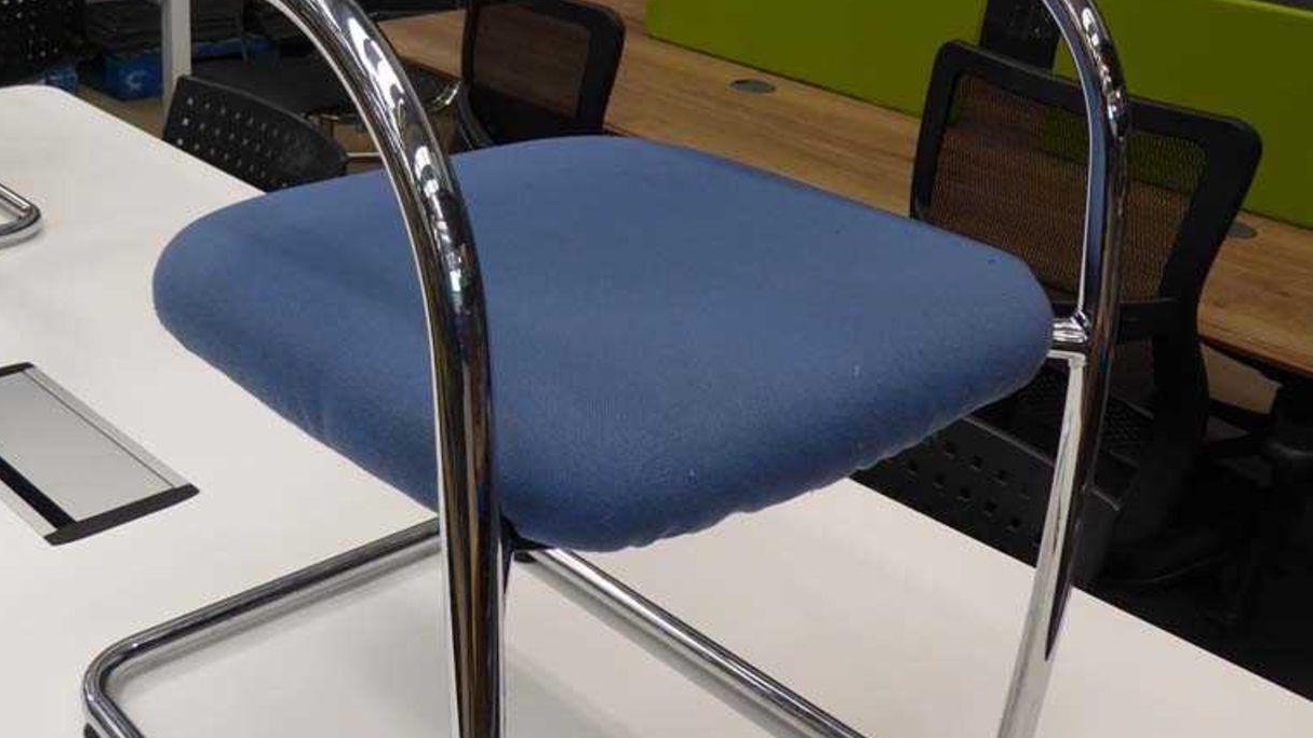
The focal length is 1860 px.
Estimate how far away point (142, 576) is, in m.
1.371
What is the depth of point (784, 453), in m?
0.945
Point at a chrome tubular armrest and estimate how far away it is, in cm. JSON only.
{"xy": [1098, 211], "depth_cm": 114.1}
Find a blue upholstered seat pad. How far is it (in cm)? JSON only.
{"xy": [616, 330], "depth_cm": 102.6}
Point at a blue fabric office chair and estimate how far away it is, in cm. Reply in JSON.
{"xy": [509, 251], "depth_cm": 114.6}
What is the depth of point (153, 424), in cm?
158.0
